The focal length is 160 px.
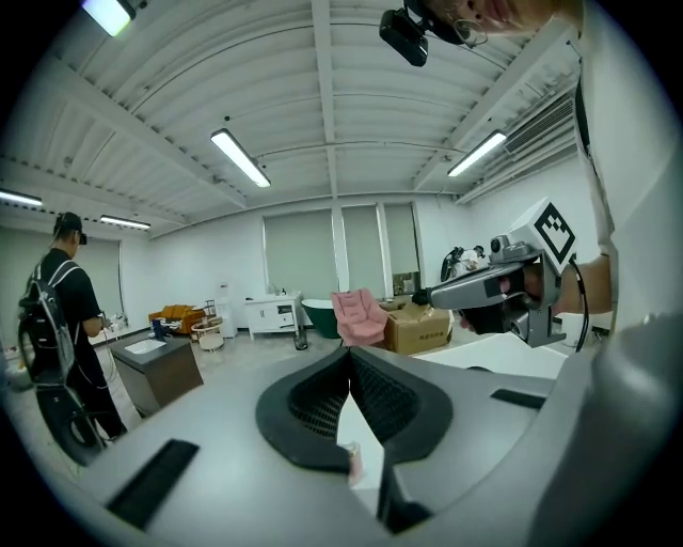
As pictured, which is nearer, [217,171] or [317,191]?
[217,171]

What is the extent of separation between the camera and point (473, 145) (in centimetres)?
162.0

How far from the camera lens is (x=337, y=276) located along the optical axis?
10.736 ft

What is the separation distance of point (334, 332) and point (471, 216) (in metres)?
4.148

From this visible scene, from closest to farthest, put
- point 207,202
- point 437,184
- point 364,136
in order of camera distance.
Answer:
point 364,136 → point 207,202 → point 437,184

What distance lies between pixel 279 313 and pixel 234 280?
1.423 m

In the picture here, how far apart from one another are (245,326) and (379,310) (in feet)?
9.523

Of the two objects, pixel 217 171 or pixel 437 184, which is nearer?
pixel 217 171

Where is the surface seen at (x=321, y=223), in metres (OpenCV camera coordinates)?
(-0.457, -0.987, 3.303)

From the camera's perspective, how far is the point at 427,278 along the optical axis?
3.210m

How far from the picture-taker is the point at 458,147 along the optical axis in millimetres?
1556

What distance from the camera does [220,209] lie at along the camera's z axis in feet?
9.505

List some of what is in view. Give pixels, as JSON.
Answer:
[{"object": "bottle", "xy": [352, 462]}]

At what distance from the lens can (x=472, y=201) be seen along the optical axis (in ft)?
10.370

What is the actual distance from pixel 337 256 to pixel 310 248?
61.0cm

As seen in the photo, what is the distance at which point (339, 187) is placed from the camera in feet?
9.661

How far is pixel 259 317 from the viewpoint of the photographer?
2.670 metres

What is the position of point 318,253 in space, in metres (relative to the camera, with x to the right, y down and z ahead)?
(-0.515, -0.348, 3.294)
